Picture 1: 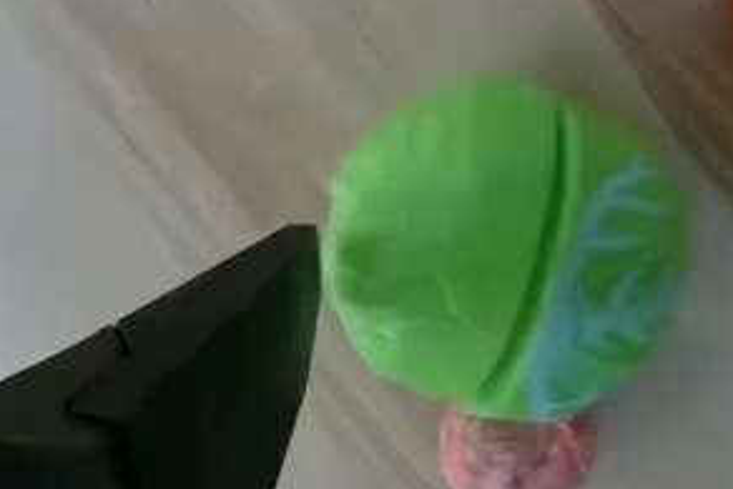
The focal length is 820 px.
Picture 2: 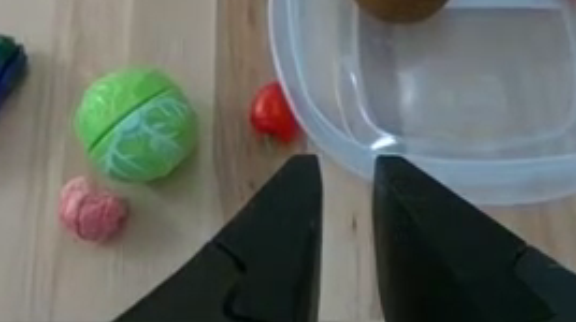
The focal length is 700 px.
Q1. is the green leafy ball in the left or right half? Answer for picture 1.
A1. right

